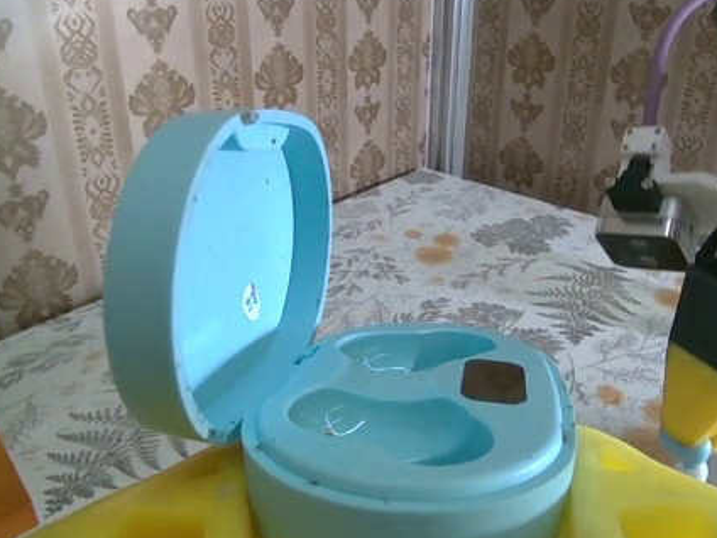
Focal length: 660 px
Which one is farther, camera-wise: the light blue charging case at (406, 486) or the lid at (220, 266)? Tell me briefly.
Farther: the lid

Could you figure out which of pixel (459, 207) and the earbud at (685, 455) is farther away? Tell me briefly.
Pixel (459, 207), by depth.

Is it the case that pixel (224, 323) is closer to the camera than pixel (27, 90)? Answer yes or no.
yes

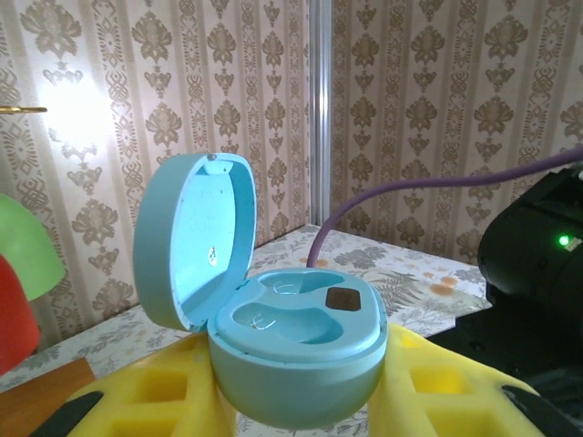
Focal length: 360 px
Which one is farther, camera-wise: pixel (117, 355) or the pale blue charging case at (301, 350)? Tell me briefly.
Farther: pixel (117, 355)

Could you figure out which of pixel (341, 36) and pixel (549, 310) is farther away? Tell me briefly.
Pixel (341, 36), by depth.

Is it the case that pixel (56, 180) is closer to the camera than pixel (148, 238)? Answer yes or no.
no

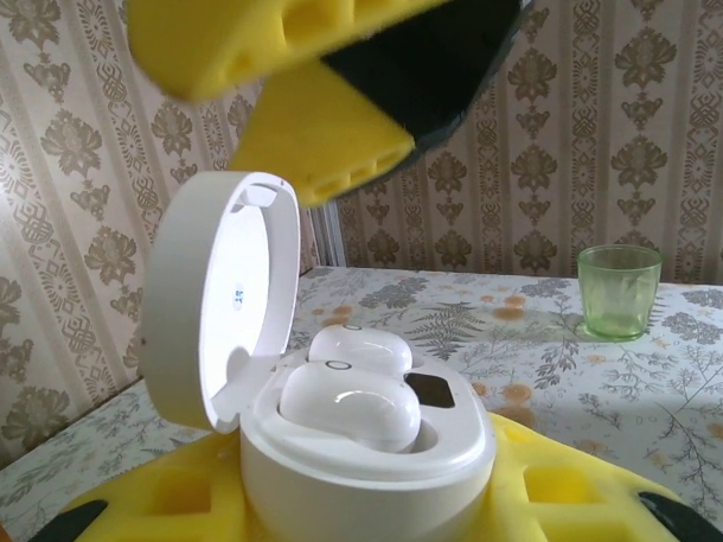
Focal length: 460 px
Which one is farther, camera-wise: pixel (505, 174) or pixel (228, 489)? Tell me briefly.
Farther: pixel (505, 174)

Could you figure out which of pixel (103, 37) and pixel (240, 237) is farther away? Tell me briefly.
Pixel (103, 37), by depth.

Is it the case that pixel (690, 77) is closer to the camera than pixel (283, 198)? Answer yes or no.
no

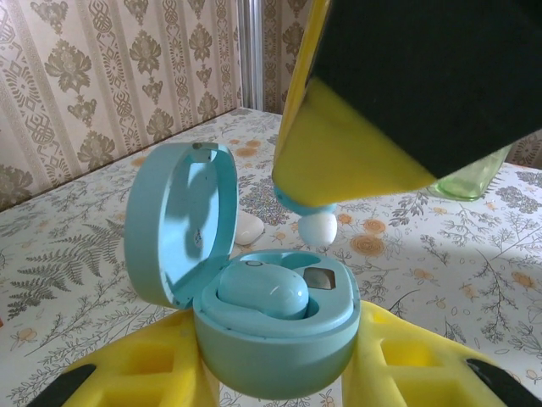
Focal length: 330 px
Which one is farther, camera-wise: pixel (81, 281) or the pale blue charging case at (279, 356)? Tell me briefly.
Farther: pixel (81, 281)

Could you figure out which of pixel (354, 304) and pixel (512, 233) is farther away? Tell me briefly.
Pixel (512, 233), by depth.

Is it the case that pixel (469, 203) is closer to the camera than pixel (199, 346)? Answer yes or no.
no

